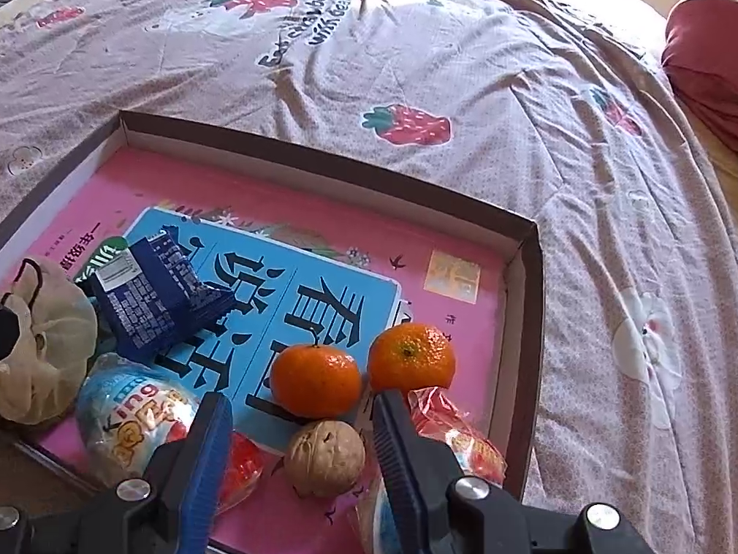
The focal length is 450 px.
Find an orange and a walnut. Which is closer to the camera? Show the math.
Orange: at (410, 356), depth ≈ 18.8 cm
Walnut: at (324, 454), depth ≈ 16.6 cm
Depths: 16.6 < 18.8
Closer to the camera: walnut
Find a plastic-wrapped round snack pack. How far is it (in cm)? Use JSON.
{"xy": [129, 408], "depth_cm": 14.8}
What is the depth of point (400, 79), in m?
0.382
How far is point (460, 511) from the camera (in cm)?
6.9
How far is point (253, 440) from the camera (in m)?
0.195
